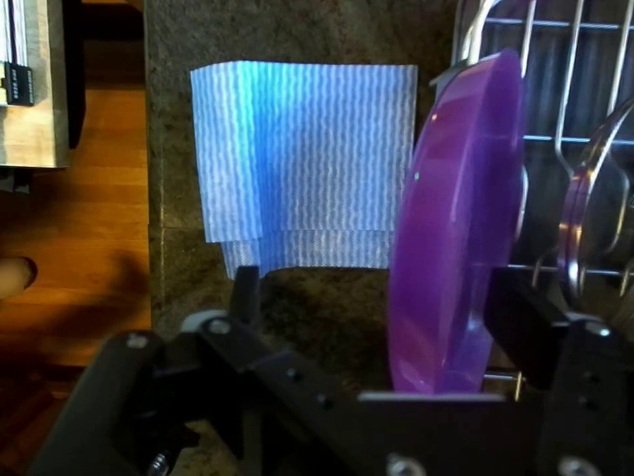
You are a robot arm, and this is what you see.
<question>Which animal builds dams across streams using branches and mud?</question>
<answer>The beaver</answer>
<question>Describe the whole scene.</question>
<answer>A dark countertop is seen from above, with a blue and white striped cloth lying on it and a metal wire rack at the right. A shiny purple dish stands on its edge by the rack, and black gripper parts run along the bottom. A wooden floor shows on the left.</answer>
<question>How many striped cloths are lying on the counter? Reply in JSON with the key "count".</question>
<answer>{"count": 1}</answer>
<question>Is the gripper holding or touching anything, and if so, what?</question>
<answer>It appears to have the purple dish between its jaws, though a firm grip isn't clear.</answer>
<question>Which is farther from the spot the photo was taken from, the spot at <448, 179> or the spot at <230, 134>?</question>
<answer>the spot at <230, 134></answer>
